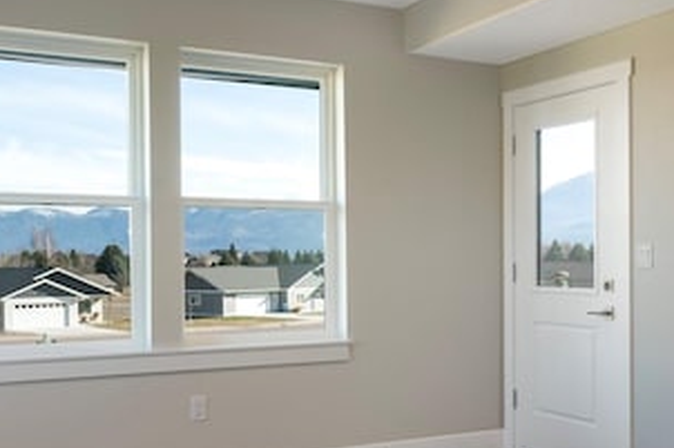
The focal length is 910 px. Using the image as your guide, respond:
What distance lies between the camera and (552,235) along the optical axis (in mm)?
5010

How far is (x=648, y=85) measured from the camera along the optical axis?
170 inches

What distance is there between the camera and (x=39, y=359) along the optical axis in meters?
4.39

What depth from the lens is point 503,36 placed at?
4735 millimetres

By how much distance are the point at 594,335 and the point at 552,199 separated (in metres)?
0.83

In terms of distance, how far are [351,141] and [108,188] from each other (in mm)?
1303

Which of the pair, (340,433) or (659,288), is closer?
(659,288)

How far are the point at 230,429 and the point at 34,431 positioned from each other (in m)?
0.93

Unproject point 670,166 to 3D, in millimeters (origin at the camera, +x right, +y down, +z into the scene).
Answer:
(1591, -281, 4171)

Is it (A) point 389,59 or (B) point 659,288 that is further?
(A) point 389,59

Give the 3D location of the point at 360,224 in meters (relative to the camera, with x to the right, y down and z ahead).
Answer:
(0.14, 0.00, 5.09)

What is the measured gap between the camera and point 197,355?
4.70 metres

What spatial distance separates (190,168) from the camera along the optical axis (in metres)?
4.86

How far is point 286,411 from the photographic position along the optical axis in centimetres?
487

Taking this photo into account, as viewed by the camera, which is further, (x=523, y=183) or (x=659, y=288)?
(x=523, y=183)

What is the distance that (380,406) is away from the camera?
5077 millimetres

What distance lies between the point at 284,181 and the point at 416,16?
118cm

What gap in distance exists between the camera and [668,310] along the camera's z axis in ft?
13.6

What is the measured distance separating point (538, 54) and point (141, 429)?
9.63 ft

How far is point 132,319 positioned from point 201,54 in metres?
1.41

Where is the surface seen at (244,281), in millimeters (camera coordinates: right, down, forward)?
(-486, 315, 4981)
